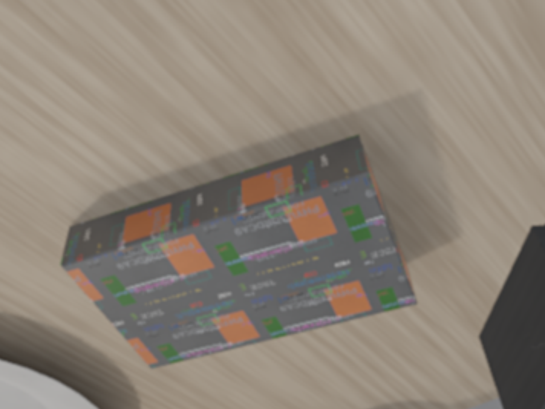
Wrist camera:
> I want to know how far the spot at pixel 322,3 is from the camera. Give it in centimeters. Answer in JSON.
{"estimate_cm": 21.8}
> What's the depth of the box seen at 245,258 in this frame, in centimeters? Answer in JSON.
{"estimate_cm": 26.6}
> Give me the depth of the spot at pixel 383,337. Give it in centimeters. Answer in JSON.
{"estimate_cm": 34.7}
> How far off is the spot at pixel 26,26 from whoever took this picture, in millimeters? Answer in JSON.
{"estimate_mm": 217}
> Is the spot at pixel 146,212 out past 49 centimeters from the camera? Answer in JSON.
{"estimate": false}
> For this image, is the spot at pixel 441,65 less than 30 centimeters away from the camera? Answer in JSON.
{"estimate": true}
